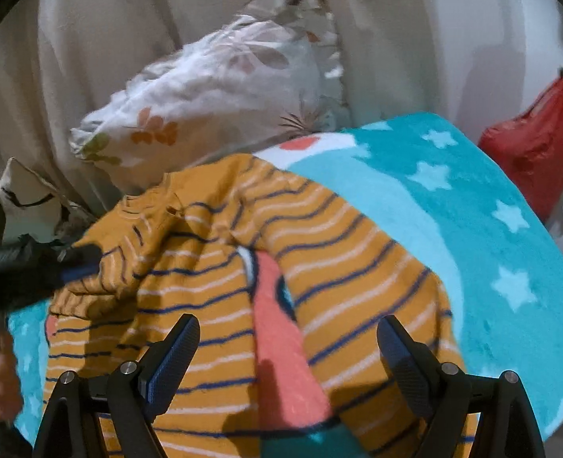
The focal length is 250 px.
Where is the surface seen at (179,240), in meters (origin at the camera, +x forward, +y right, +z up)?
(0.267, -0.119, -0.012)

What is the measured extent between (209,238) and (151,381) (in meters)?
0.228

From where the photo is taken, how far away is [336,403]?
13.3 cm

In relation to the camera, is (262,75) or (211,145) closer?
(262,75)

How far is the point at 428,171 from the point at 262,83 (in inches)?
10.12

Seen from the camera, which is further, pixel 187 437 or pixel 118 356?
pixel 118 356

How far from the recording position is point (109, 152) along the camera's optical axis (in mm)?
330

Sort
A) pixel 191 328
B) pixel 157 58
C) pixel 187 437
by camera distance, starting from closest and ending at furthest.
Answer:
pixel 191 328
pixel 187 437
pixel 157 58

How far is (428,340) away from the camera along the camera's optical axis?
0.452 ft

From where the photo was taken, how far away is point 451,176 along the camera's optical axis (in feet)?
0.842

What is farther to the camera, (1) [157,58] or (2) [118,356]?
(1) [157,58]

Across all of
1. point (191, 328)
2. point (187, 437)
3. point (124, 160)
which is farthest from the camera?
point (124, 160)

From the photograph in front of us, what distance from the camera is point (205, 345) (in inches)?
7.69

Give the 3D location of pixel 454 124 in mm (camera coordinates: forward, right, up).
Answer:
(482, 450, 286)

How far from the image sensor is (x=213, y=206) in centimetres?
30.2

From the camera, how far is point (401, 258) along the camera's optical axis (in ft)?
0.595

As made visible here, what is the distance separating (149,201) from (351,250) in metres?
0.343

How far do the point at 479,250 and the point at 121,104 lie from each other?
0.522 m

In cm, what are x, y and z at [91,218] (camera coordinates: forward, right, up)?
(46.5, -46.7, 3.5)

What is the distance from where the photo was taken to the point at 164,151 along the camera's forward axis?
35.4 centimetres

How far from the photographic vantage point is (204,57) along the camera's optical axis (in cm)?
27.4

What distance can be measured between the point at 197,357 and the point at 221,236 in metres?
0.138

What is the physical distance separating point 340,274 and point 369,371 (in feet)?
0.271
